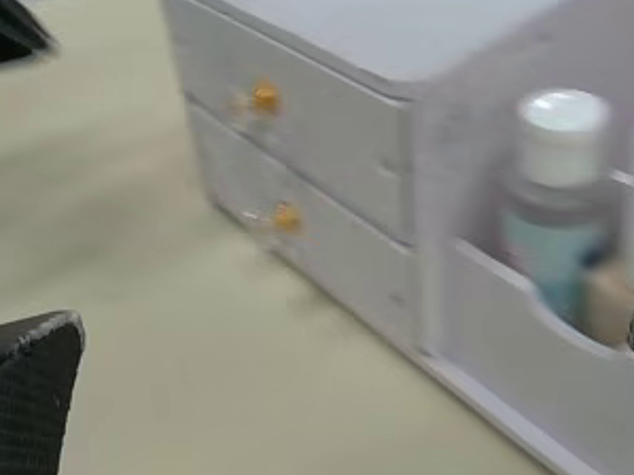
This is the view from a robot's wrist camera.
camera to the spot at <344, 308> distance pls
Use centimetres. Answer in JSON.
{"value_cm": 34}
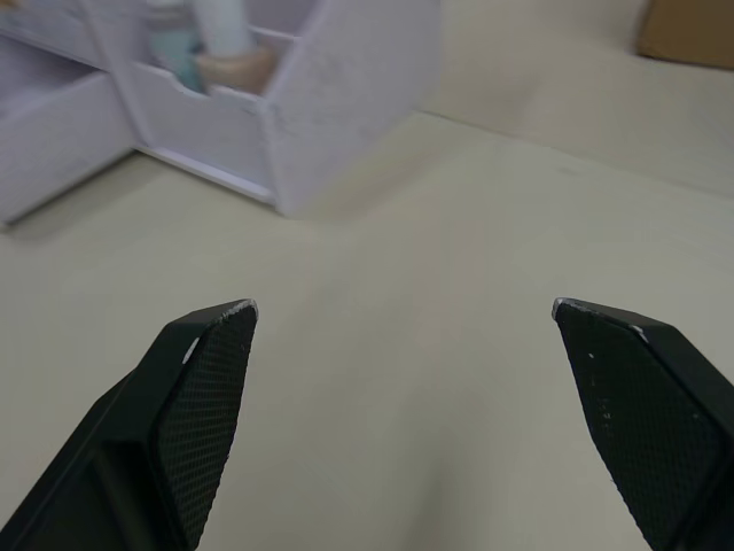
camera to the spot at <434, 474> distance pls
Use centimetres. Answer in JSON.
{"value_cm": 14}
